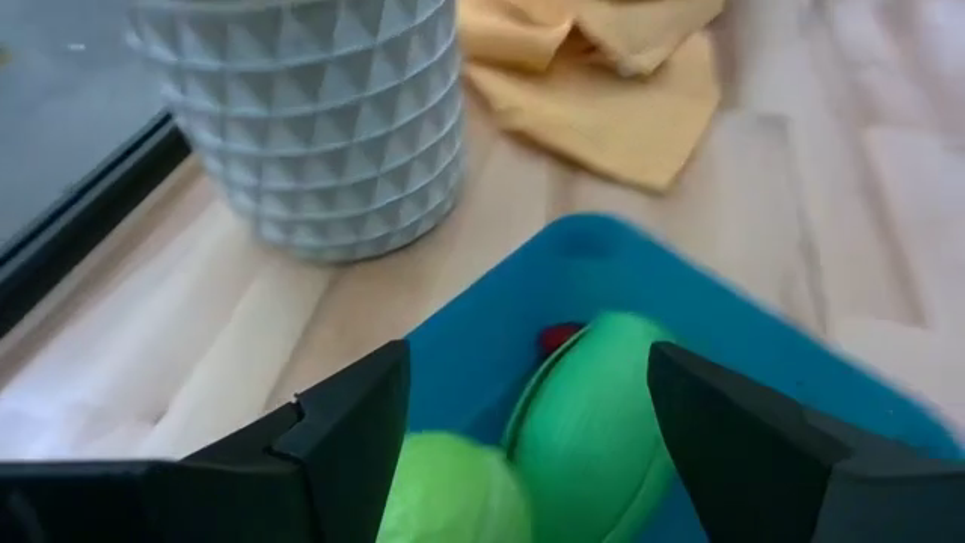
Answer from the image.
In a top-to-bottom list of what's in the photo, would the blue tupperware be placed after the round lime-green toy fruit at 457,498? -> no
If the true camera distance of the blue tupperware were mistakenly recorded as the distance of the round lime-green toy fruit at 457,498, would the recorded value for the round lime-green toy fruit at 457,498 be too high or too low? -> too high
